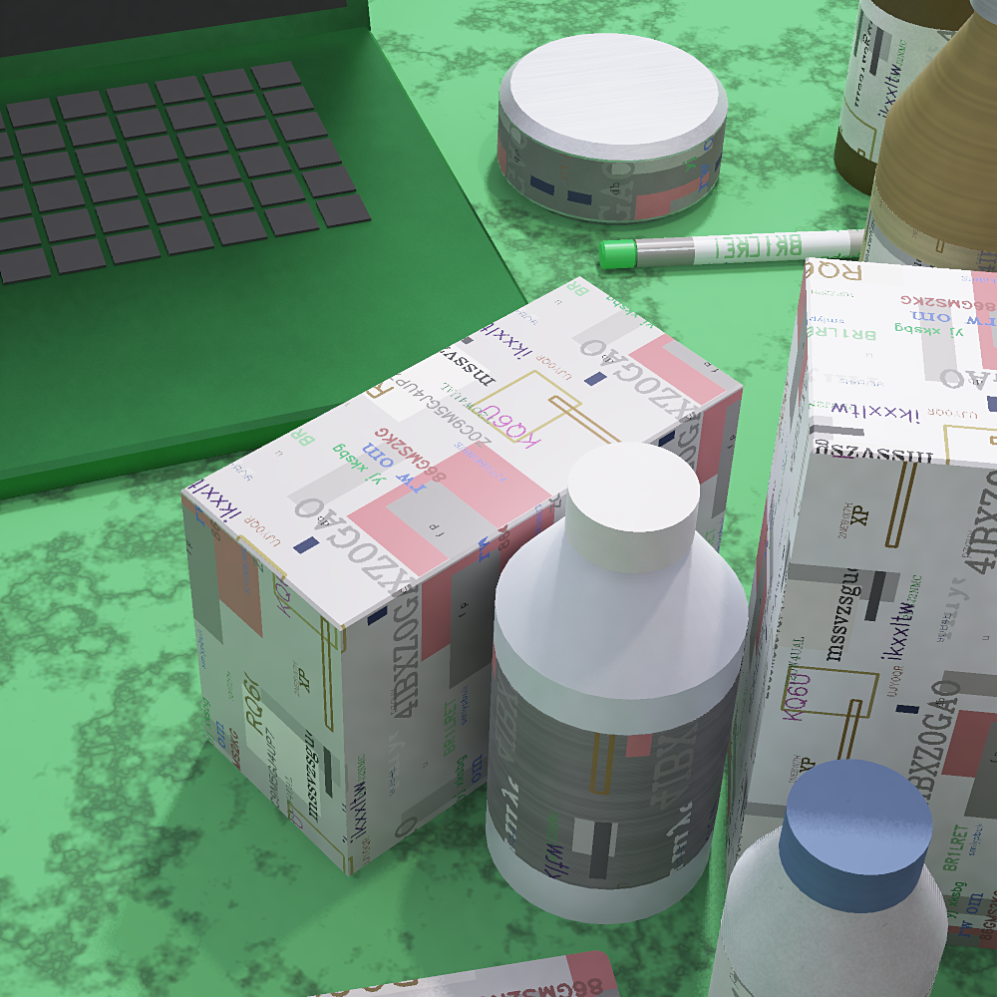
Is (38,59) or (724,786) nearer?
(724,786)

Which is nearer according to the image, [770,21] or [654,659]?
[654,659]

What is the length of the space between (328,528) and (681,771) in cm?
10.3

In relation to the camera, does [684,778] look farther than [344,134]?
No

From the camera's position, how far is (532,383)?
533 mm

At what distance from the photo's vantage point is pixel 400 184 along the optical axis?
2.437 ft

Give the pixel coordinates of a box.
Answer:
(416,553)

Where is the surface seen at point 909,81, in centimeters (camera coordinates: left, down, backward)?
(-14.7, -14.9, -72.9)

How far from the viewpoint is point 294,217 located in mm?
724

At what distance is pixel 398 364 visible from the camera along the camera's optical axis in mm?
667

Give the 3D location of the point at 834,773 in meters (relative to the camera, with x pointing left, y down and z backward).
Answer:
(-0.071, 0.058, -0.427)

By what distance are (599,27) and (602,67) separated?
97mm

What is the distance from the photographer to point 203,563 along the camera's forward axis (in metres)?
0.509

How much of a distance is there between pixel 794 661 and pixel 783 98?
16.30 inches

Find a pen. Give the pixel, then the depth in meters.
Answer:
(730, 248), 0.727 meters

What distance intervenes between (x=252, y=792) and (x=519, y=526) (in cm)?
11.6

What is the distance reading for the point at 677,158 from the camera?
73.1cm

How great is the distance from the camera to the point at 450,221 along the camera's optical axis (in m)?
0.727

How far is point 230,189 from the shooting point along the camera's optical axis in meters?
0.735
